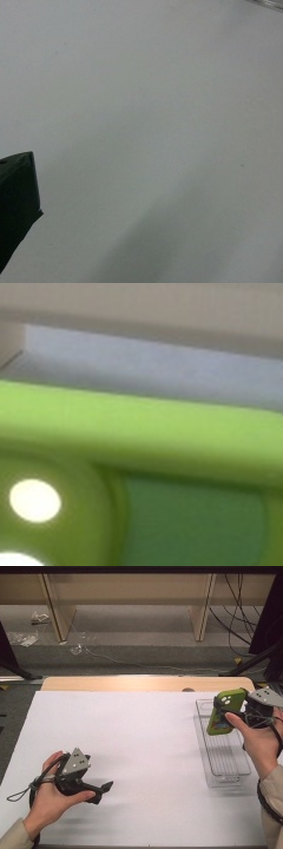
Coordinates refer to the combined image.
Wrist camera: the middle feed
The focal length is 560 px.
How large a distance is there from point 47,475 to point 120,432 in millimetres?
12

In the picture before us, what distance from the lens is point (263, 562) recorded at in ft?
0.279

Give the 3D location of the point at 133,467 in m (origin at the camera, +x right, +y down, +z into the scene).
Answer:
(-0.001, 0.006, 0.078)

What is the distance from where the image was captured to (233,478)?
3.13 inches

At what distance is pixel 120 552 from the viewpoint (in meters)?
0.083

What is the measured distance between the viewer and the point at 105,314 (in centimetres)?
163.4

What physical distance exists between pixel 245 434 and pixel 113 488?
2.0cm

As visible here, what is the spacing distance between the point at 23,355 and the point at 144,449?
88.48 inches

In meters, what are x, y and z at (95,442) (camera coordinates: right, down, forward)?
(-0.006, 0.002, 0.077)

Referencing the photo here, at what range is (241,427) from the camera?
0.085 m

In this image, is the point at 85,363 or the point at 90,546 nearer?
the point at 90,546

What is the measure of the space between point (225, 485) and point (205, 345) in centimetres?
158.0

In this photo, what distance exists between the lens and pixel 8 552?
0.266 ft

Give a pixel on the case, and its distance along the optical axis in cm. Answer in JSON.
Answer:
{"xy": [108, 557], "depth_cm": 8.1}

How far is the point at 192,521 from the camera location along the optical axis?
83 millimetres

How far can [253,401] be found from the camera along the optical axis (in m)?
2.068

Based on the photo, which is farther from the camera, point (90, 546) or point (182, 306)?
point (182, 306)

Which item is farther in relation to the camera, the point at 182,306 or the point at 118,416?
the point at 182,306
